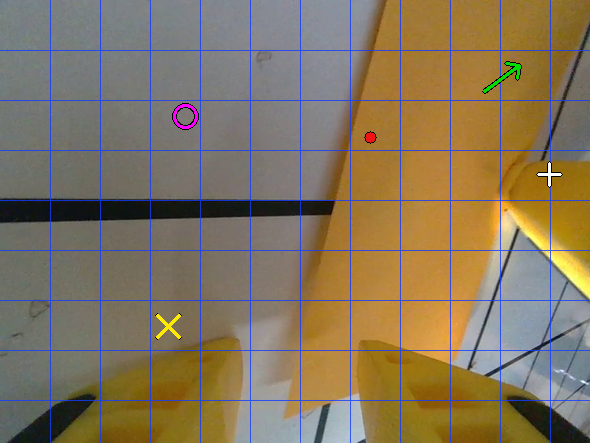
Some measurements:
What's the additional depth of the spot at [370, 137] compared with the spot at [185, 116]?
Looks like 26 mm.
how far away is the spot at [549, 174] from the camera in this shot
The depth is 115 mm.
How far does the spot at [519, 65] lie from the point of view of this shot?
About 123 mm.
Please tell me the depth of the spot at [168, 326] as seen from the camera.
About 80 mm from the camera.
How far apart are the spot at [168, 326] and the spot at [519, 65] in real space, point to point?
My estimate is 136 mm.
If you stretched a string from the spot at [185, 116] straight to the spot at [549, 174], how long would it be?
Approximately 112 mm.
